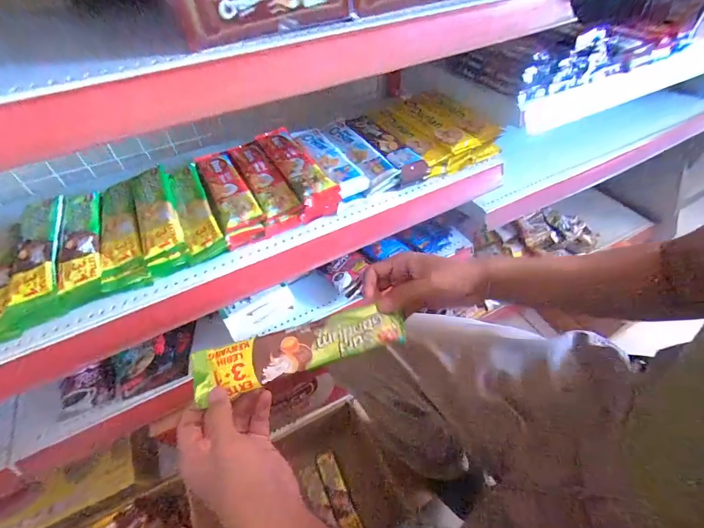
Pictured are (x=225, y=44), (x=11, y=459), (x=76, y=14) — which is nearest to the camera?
(x=225, y=44)

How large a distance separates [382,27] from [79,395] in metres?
0.678

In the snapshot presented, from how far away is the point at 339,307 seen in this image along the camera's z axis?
0.643 meters

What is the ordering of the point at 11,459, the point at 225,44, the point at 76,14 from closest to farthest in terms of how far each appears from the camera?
the point at 225,44
the point at 76,14
the point at 11,459

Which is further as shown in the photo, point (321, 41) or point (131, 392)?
point (131, 392)

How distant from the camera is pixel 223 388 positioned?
298 millimetres

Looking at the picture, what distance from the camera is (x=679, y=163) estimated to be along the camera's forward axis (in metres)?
1.140

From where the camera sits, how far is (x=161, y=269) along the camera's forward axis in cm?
42.7

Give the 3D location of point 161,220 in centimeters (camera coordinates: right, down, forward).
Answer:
(-25.4, -5.8, 44.5)

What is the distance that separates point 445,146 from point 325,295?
34.5 cm

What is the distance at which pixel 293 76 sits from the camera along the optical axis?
355 millimetres

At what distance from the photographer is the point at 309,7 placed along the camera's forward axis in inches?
12.11

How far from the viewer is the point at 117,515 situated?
54.8 cm

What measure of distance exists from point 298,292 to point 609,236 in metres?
1.104

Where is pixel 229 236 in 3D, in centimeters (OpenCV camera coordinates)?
(-16.5, -3.7, 44.8)

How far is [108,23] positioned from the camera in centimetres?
41.2

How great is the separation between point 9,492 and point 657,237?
177.9 cm

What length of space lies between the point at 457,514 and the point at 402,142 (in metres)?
0.523

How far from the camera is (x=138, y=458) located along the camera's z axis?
0.650m

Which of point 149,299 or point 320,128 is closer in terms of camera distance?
point 149,299

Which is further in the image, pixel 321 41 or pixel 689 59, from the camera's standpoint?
pixel 689 59

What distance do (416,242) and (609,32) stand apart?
452mm

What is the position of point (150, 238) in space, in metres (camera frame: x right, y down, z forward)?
(-0.260, -0.033, 0.431)
